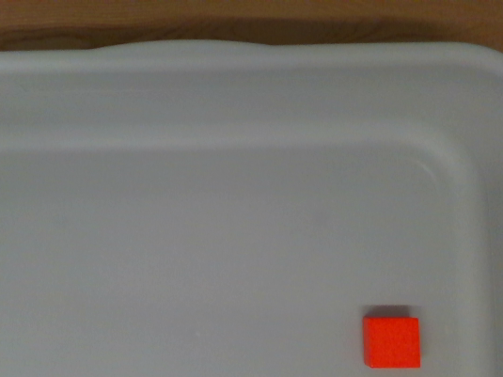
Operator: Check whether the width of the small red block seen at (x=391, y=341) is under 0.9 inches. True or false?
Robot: False
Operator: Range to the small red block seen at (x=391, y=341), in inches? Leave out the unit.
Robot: 20.1
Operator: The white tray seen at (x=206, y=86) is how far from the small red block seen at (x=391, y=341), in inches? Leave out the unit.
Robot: 10.8
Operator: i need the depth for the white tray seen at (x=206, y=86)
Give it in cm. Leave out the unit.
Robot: 48.2
